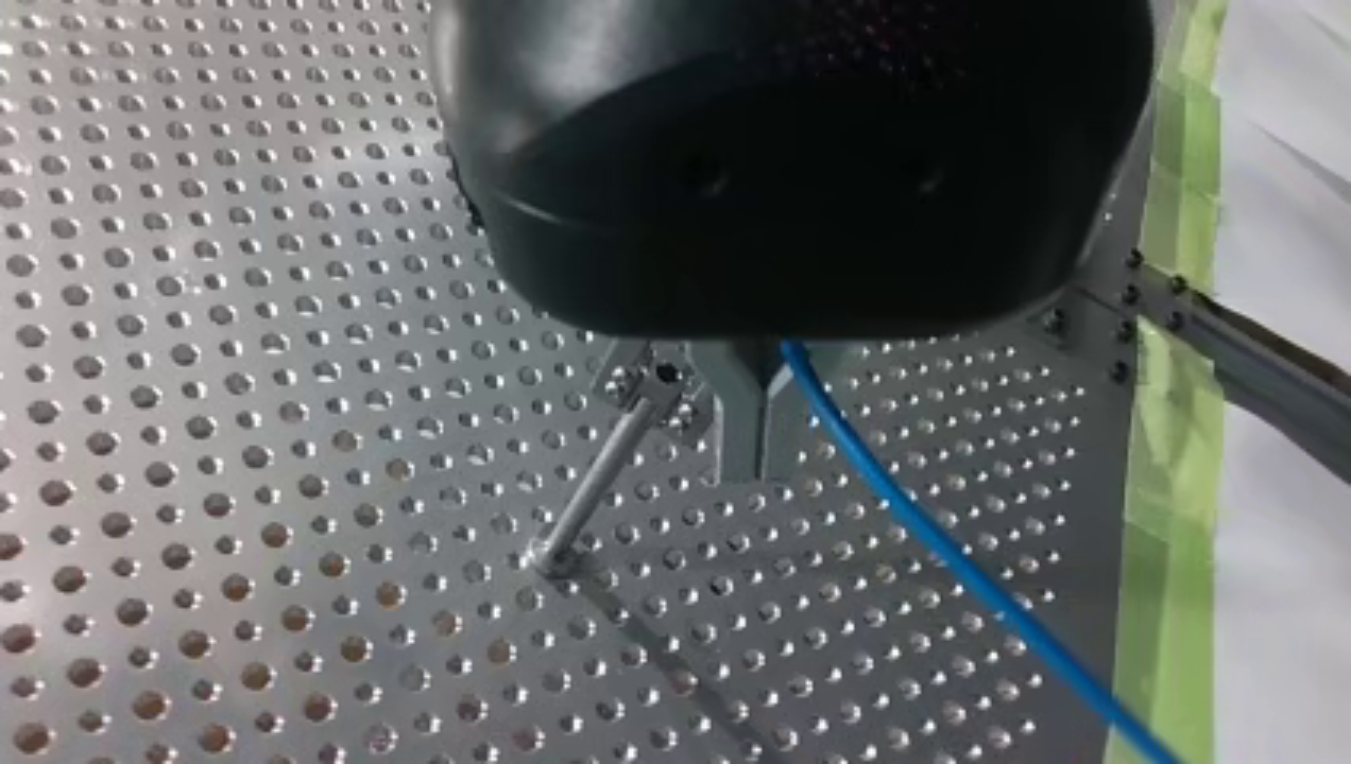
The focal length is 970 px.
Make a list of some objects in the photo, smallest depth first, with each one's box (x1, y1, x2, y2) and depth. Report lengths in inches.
- silver metal rod: [529, 398, 656, 576]; 12.9 in
- green tape: [1115, 0, 1227, 764]; 16.3 in

